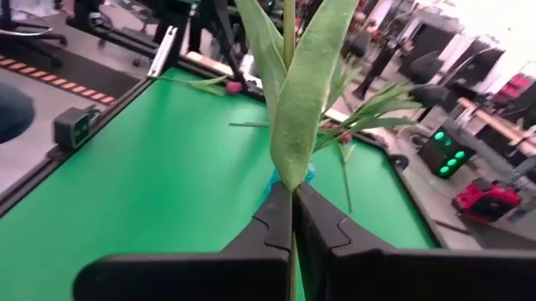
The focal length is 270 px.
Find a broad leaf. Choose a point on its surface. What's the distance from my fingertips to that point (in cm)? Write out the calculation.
Where the fingertips would meet: pixel (293, 195), depth ~ 10.9 cm
Broad leaf: pixel (304, 91), depth ~ 10.3 cm
Ahead = object depth - fingertip depth = 10.3 - 10.9 = -0.6 cm
Right of the fingertips ~ 0.4 cm
Down from the fingertips ~ -4.0 cm
Distance = sqrt(ahead**2 + right**2 + down**2) = sqrt((-0.6)**2 + 0.4**2 + (-4.0)**2) = 4.1 cm
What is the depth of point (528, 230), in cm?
309.5
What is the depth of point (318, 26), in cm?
10.3
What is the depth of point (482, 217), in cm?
279.5
